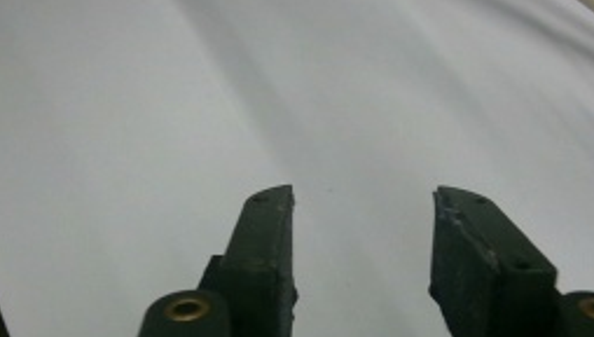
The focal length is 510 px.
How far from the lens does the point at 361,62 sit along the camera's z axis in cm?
25.5

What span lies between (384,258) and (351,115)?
2.76 inches

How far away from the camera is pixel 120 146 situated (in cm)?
23.4

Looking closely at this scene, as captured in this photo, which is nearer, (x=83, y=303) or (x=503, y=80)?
(x=83, y=303)

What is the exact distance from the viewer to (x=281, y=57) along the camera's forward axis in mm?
255

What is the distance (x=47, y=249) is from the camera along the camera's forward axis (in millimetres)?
215

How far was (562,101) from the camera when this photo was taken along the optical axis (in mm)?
247

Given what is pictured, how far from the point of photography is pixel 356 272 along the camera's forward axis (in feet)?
0.69

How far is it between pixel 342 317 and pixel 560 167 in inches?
4.91

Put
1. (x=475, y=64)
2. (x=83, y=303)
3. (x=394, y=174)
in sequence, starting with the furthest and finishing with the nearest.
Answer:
(x=475, y=64) > (x=394, y=174) > (x=83, y=303)

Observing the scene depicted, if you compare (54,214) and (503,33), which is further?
(503,33)

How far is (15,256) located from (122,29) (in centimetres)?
11.9

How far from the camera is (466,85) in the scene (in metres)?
0.25

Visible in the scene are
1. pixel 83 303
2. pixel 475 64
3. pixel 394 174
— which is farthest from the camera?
pixel 475 64

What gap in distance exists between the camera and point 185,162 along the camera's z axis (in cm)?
23.1

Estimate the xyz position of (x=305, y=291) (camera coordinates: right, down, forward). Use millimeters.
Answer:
(4, 51, 207)

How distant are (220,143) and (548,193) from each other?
0.498 ft

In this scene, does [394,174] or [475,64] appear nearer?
[394,174]

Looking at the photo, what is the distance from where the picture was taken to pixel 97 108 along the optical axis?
0.794 ft

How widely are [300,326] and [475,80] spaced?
0.483 feet

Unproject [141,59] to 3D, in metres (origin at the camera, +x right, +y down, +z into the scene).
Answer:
(-0.075, -0.052, 0.253)

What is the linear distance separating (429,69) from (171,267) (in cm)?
15.5

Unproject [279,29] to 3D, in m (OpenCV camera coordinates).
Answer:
(-0.008, -0.070, 0.262)
